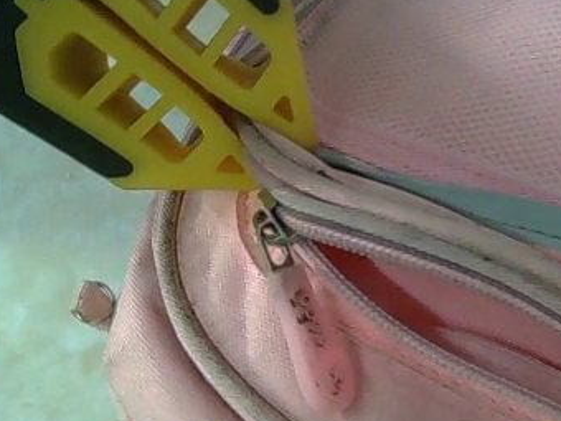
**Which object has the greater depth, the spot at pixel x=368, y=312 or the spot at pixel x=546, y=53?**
the spot at pixel x=546, y=53

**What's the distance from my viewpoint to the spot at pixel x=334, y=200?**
about 13.0 cm

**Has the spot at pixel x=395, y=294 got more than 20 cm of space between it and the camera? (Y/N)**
N

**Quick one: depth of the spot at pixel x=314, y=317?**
about 13.1 cm

